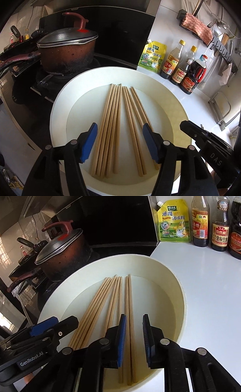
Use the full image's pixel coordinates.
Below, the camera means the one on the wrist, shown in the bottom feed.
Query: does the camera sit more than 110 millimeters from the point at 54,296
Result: yes
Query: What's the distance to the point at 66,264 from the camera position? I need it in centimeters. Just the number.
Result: 31.4
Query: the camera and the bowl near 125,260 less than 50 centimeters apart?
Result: yes
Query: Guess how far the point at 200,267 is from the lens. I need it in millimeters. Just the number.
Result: 277
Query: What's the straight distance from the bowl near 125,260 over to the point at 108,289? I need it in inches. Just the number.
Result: 3.2
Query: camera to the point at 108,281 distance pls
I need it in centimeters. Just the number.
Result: 31.1
